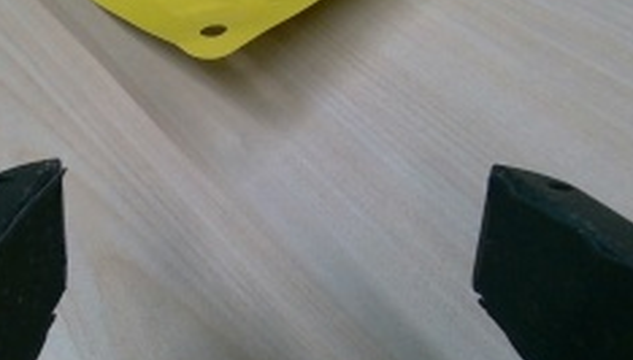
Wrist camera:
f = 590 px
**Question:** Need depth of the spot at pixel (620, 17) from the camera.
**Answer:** 17.5 cm.

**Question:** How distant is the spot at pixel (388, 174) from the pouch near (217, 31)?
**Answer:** 6.0 cm.

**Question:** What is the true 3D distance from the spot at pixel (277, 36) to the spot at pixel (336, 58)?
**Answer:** 2.0 cm.

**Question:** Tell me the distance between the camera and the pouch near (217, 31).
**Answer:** 15.9 cm.

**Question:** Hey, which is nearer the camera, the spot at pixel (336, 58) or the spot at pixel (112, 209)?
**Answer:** The spot at pixel (112, 209).

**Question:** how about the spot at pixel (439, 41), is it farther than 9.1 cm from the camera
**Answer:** Yes.

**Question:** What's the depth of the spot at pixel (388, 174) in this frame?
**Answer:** 15.3 cm.

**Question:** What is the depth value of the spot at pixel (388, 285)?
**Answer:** 13.9 cm.

